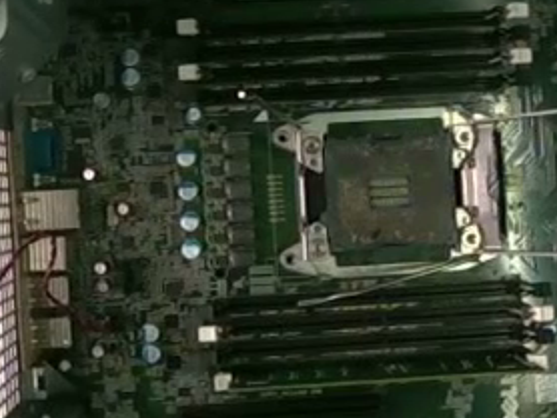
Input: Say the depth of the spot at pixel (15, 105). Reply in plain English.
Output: Close to 32.8 centimetres.
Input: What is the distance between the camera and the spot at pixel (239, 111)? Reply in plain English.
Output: 36.1 centimetres from the camera.
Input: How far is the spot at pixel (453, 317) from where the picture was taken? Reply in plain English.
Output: Looks like 36.7 centimetres.
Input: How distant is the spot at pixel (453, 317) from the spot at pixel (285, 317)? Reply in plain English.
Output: I'd say 7.6 centimetres.
